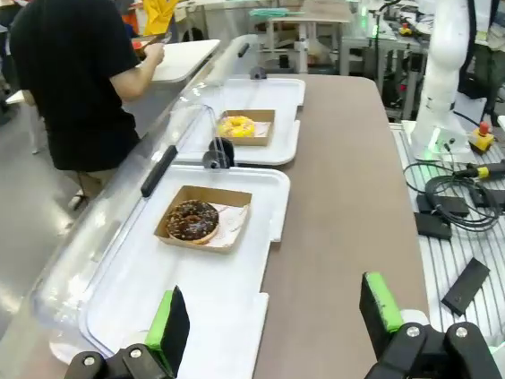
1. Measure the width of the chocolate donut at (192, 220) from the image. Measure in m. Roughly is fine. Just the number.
0.09
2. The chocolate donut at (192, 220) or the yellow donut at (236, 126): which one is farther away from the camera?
yellow donut
